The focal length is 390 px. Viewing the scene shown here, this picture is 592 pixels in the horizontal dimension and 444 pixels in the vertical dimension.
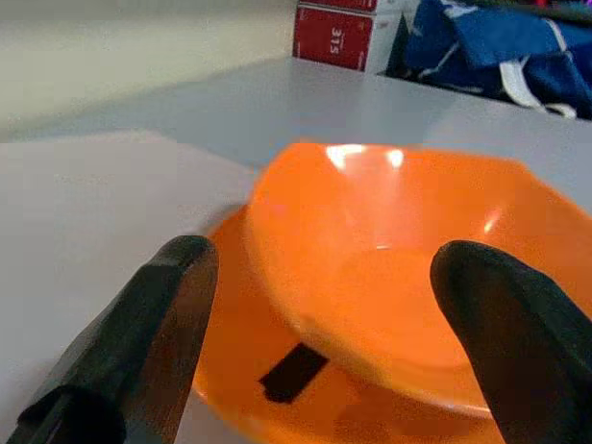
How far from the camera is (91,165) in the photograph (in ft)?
1.077

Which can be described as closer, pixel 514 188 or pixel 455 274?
pixel 455 274

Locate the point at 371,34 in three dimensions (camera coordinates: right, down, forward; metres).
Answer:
(0.134, -0.333, 0.690)

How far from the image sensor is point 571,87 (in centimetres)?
66.9

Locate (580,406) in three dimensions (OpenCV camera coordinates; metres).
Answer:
(0.042, 0.027, 0.057)

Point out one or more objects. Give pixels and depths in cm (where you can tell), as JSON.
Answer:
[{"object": "orange plate", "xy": [253, 375], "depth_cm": 17.1}, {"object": "orange bowl", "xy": [396, 279]}]

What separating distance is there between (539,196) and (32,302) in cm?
28.3

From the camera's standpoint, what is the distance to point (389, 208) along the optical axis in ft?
0.820

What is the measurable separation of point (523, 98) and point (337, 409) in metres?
0.673

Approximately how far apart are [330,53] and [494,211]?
0.592 m

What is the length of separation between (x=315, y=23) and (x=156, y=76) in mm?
358

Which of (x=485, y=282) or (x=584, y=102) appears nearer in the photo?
(x=485, y=282)

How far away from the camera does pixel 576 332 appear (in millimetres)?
62

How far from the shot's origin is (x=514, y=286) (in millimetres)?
72

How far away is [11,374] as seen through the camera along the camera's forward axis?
17.1 cm

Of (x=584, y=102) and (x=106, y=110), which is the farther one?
(x=584, y=102)

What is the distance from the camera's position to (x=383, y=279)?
227 mm

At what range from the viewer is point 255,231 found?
17.3 centimetres
